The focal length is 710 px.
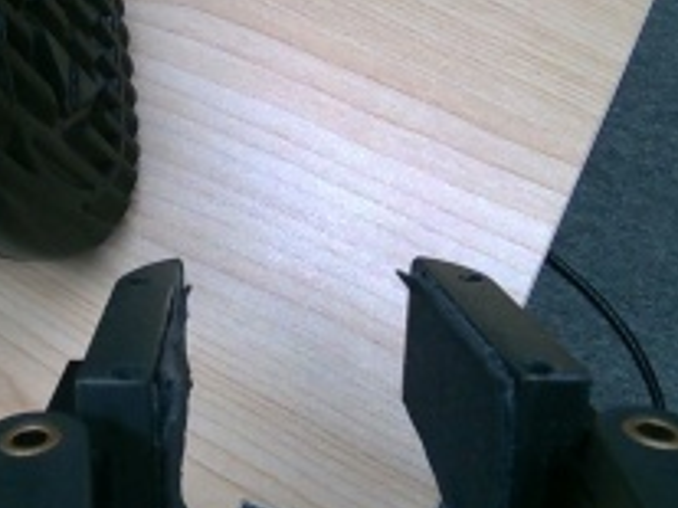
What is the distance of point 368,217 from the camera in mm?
201

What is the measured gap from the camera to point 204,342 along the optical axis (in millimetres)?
182

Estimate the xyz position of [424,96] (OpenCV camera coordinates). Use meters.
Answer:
(0.024, -0.047, 0.218)

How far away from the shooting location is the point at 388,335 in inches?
7.45

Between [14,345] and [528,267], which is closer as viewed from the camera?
[14,345]

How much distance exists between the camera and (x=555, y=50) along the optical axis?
0.230 m

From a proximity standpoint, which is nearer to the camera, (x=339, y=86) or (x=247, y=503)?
(x=247, y=503)

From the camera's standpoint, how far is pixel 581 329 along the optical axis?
36.10 inches

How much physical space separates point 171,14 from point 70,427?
179 mm

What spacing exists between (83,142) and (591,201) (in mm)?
904

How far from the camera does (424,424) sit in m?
0.101

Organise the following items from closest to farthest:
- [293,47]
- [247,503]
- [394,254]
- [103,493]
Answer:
[103,493], [247,503], [394,254], [293,47]

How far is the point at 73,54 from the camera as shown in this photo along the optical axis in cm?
16.2

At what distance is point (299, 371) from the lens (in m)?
0.183

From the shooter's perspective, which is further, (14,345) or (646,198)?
(646,198)

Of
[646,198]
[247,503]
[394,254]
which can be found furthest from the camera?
[646,198]

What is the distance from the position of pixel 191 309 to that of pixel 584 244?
845 millimetres

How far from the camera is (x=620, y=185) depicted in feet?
3.254

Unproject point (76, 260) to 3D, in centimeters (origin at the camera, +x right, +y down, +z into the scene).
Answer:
(-7.1, 0.2, 18.5)

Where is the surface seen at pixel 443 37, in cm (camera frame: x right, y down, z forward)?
(3.1, -6.7, 22.7)

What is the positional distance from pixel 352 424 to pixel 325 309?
0.030m

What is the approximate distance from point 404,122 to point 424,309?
0.123 metres

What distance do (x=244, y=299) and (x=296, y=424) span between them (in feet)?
0.116
